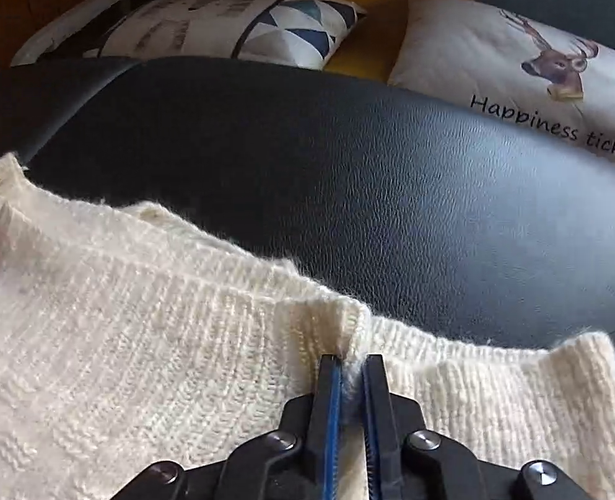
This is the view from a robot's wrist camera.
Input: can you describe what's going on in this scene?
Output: a black two-jawed gripper is at a fold in a cream knitted garment, which is spread across the bottom of the view. behind it is a shiny black padded surface, with a couple of printed cushions at the top.
Input: What is the depth value of the cream knitted sweater located at (x=80, y=355) in millimeters? A rough figure will do.
Output: 122
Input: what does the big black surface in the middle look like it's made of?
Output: it looks like leather or faux leather.
Input: Please tell me the depth of point (x=431, y=258) as seen from the camera. Report lengths in millimeters. A rough figure will do.
Output: 159
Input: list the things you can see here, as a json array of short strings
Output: ["cream knitted garment", "black leather-look surface", "cushion with a deer print and writing", "cushion with a geometric pattern", "black gripper jaws"]
Input: For this image, determine the depth of the black padded table located at (x=482, y=213). Report lengths in millimeters. A rough figure will do.
Output: 170
